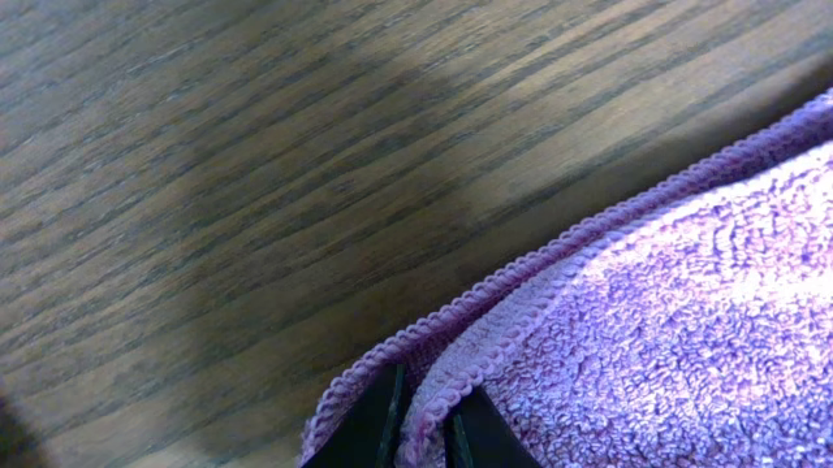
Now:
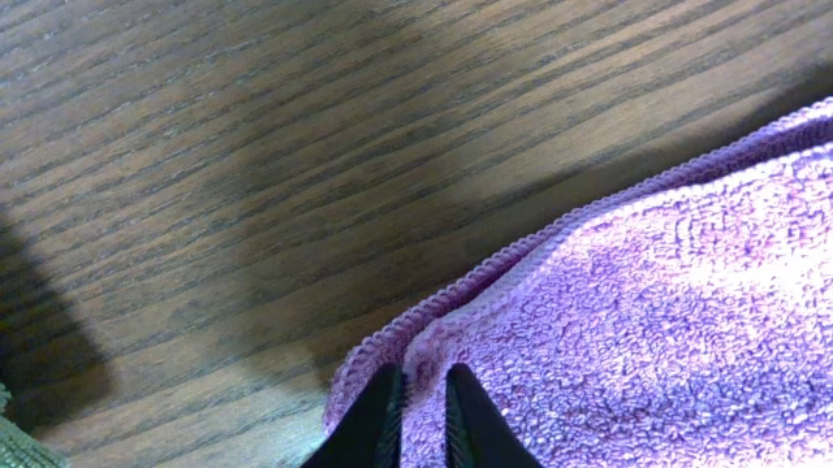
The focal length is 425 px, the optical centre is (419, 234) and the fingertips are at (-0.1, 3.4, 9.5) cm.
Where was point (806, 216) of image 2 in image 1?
out of view
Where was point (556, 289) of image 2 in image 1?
[566, 317]
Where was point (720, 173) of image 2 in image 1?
[762, 163]
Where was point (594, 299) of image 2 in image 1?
[614, 328]
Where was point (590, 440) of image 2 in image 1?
out of view
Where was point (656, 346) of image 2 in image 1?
[695, 379]
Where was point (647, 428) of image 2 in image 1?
out of view
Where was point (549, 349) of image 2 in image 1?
[563, 390]
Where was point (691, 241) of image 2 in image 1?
[734, 252]
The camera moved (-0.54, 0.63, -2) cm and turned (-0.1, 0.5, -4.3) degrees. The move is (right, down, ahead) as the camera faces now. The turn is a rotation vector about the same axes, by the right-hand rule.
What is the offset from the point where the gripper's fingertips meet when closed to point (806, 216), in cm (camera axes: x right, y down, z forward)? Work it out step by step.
Match in image 1: out of view, so can't triangulate
Estimated depth ≈ 10.8 cm
Right of the camera ≈ 10.0 cm
Down from the camera ≈ -0.5 cm
From the fingertips = (right, down, depth) - fingertips = (10.0, -0.5, 10.8) - (-0.1, 3.4, 9.5) = (10.1, -3.9, 1.3) cm
Is that point where the fingertips would close? no
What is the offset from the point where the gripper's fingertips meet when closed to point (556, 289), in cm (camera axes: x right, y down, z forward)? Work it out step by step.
Match in image 1: (566, 317)
Lens distortion: small
Corrected for the turn = (566, 317) rotated by (0.1, -0.5, 4.3) degrees = (555, 327)
Disparity in y = 327 - 289 = 38 px
Pixels from centre = 327 - 234 = 93 px
Depth = (focal length × move down - pixels from centre × move ahead) / disparity = (425 × 0.63 - 93 × (-2)) / 38 = (267.75 - (-186)) / 38 = 453.75 / 38 = 11.9 cm
Right of the camera = (x - centre x) × depth / focal length = (556 - 419) × 11.9 / 425 = 3.8 cm
Down from the camera = (y - centre y) × depth / focal length = (289 - 234) × 11.9 / 425 = 1.5 cm
From the fingertips = (right, down, depth) - fingertips = (3.8, 1.5, 11.9) - (-0.1, 3.4, 9.5) = (3.9, -1.9, 2.4) cm
Is that point where the fingertips would close? no
